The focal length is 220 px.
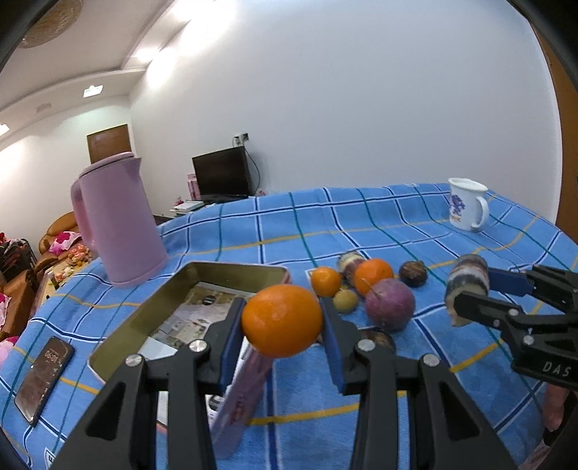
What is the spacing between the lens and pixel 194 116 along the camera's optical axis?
6.773 ft

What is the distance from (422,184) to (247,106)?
1677mm

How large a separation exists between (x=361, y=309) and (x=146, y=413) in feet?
0.741

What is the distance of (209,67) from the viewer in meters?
1.681

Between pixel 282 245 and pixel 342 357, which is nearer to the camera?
pixel 342 357

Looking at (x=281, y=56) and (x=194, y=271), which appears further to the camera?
(x=281, y=56)

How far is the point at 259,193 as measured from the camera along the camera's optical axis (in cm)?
183.8

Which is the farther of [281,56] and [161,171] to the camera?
[161,171]

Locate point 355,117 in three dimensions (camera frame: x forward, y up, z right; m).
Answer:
(1.260, 0.769, 0.435)

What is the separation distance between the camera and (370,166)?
4.406 ft

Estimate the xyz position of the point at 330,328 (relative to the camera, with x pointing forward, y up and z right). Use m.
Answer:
(0.089, -0.040, 0.018)

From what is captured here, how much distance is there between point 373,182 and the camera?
137.4 centimetres

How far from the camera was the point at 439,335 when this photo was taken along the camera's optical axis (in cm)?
16.4

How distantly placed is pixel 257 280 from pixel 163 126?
10.555 feet

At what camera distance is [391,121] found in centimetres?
114.2

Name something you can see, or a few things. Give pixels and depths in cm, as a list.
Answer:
- orange (282, 321): 8.8 cm
- open pink tin (143, 315): 20.1 cm

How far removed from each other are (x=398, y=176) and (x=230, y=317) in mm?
1433

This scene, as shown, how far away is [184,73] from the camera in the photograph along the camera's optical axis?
1.883 meters
